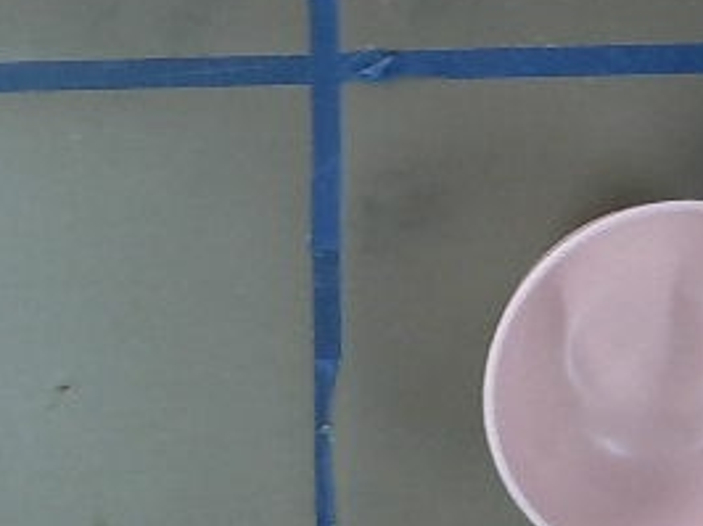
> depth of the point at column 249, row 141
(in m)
Approximately 0.411 m.
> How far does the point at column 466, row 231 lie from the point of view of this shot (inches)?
Its depth is about 16.4 in.
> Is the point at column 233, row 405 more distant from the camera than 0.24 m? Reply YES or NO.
YES
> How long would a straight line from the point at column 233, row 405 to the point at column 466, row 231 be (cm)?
Close to 10.1 cm.
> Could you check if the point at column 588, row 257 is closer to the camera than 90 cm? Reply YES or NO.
YES
